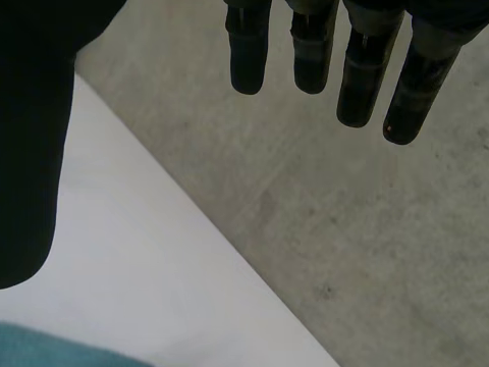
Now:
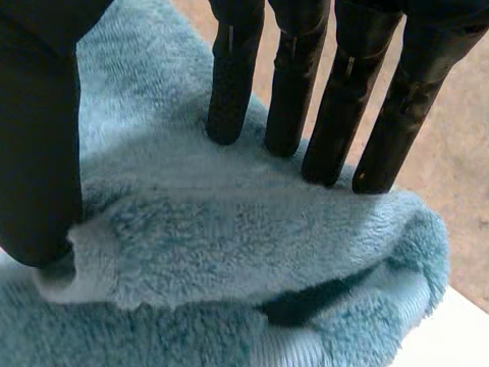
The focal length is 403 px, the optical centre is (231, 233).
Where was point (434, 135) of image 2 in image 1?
[396, 278]
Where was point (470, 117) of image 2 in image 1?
[430, 269]
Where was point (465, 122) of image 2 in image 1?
[425, 273]
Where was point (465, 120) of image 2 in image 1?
[425, 271]
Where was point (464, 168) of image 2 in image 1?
[420, 316]
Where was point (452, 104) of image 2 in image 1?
[415, 253]
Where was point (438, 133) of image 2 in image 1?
[400, 277]
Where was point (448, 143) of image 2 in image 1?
[408, 289]
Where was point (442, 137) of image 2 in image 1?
[403, 281]
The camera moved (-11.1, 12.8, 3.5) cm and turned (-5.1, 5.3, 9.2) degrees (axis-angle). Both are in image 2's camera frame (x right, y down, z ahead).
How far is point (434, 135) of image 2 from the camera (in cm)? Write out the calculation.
In image 1: (396, 278)
Lens distortion: small
Without the rotation = (396, 278) rotated by (5.1, -5.3, -9.2) degrees = (356, 218)
Disparity in y = 218 - 135 = 83 px
Pixels from centre = 218 - 233 = -15 px
Depth = (focal length * move down - pixels from centre * move ahead) / disparity = (403 * 12.8 - (-15) * 3.5) / 83 = (5158.4 - (-52.5)) / 83 = 5210.9 / 83 = 62.8 cm
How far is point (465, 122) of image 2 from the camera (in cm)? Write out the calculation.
In image 1: (425, 273)
Lens distortion: small
Without the rotation = (425, 273) rotated by (5.1, -5.3, -9.2) degrees = (382, 209)
Disparity in y = 209 - 122 = 87 px
Pixels from centre = 209 - 233 = -24 px
Depth = (focal length * move down - pixels from centre * move ahead) / disparity = (403 * 12.8 - (-24) * 3.5) / 87 = (5158.4 - (-84)) / 87 = 5242.4 / 87 = 60.3 cm
